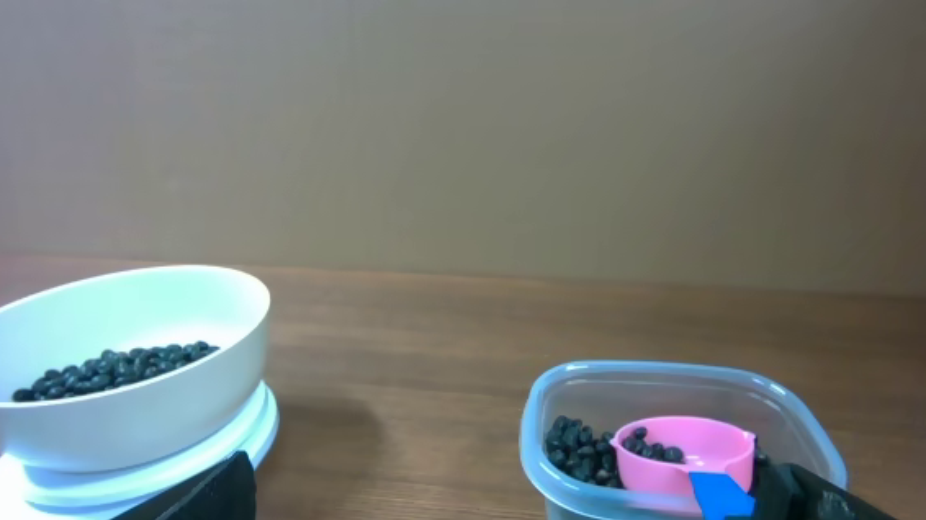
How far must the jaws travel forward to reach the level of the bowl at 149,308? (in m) Around 0.271 meters.
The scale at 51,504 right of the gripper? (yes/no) No.
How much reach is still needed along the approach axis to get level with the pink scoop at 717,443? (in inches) Around 6.9 inches.
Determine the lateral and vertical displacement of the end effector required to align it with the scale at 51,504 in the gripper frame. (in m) Left 0.248 meters and down 0.148 meters.
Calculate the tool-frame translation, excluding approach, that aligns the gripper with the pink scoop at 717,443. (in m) Right 0.119 meters and down 0.139 meters.
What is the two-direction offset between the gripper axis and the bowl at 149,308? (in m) Left 0.267 meters and down 0.098 meters.
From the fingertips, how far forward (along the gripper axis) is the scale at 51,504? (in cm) Around 13.5 centimeters.
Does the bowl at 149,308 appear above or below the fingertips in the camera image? Above.
